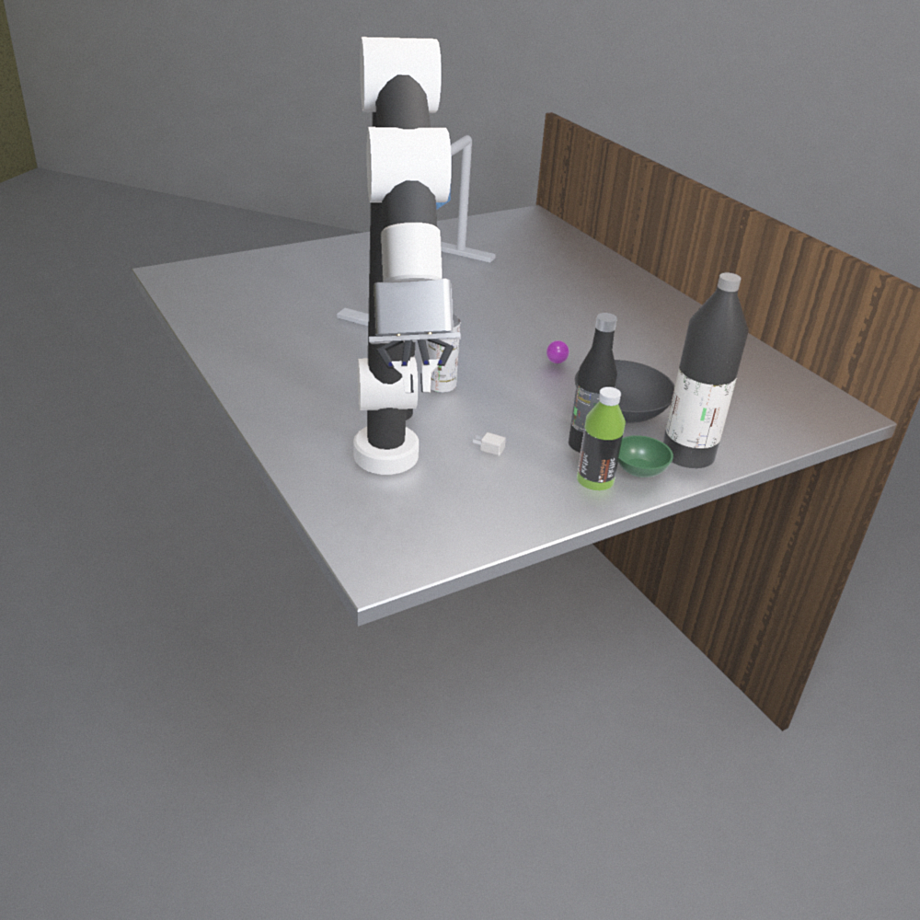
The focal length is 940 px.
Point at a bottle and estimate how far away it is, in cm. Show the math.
Pixel: (593, 376)
Opposite edges: (578, 380), (614, 385)
Size in the image = sqrt((614 - 578)**2 + (385 - 380)**2) = 36 px
Physical size ~ 5.6 cm
Depth = focal length * physical size / size in the image = 940 * 5.6 / 36 = 146.2 cm
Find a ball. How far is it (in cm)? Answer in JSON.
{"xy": [557, 351], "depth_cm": 173.4}
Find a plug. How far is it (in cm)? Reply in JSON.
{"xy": [491, 443], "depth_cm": 149.7}
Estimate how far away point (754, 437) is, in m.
1.594
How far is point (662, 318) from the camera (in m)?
1.943
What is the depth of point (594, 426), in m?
1.387
